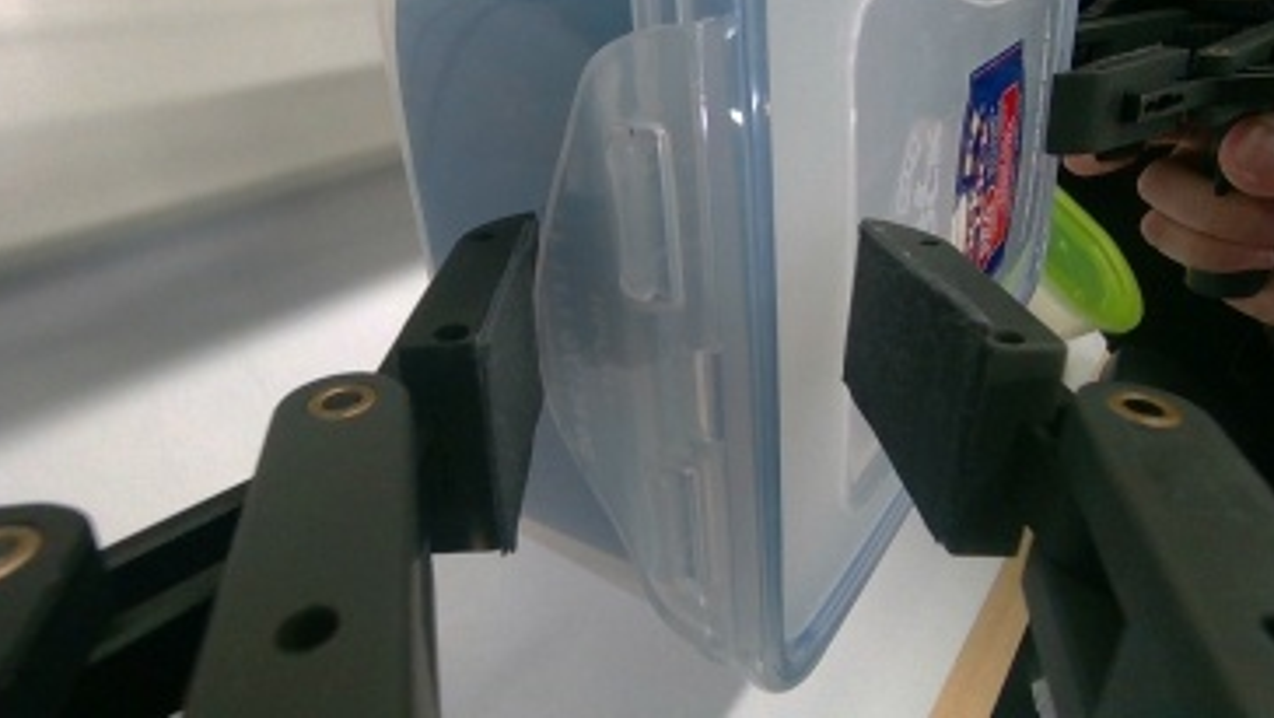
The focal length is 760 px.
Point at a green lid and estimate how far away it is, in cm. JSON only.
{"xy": [1086, 271], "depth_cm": 37.9}
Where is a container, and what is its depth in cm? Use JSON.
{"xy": [726, 64], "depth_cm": 9.4}
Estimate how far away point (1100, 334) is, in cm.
51.8
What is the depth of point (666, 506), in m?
0.129
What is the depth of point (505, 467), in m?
0.087
